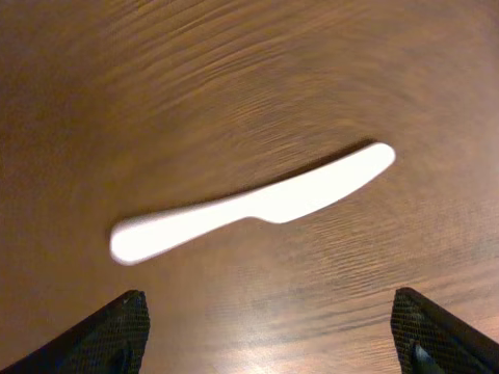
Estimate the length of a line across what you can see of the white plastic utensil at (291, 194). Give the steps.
True size ≈ 17.7 cm
Opposite edges: (111, 250), (390, 164)
Apparent size = √((390 - 111)² + (250 - 164)²) = 292 px
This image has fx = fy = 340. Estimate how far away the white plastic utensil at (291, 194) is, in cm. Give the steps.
Depth = focal length × true size / apparent size = 340 × 17.7 / 292 = 20.6 cm
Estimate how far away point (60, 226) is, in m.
0.222
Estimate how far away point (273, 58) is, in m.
0.174
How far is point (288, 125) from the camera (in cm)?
18.1
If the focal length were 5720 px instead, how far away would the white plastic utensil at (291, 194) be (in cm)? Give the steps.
Depth = focal length × true size / apparent size = 5720 × 17.7 / 292 = 346.7 cm
